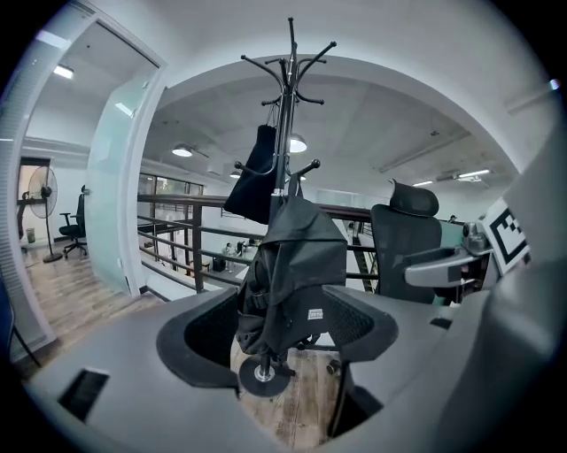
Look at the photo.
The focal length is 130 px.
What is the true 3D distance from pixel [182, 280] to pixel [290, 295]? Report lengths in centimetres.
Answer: 129.7 centimetres
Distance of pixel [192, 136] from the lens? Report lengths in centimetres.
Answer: 315.1 centimetres
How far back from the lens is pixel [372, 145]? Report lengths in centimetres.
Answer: 344.7 centimetres
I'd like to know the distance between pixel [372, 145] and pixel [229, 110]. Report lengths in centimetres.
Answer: 425.0 centimetres
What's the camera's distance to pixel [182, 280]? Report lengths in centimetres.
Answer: 103.7 centimetres
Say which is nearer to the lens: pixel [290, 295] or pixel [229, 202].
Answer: Pixel [290, 295]
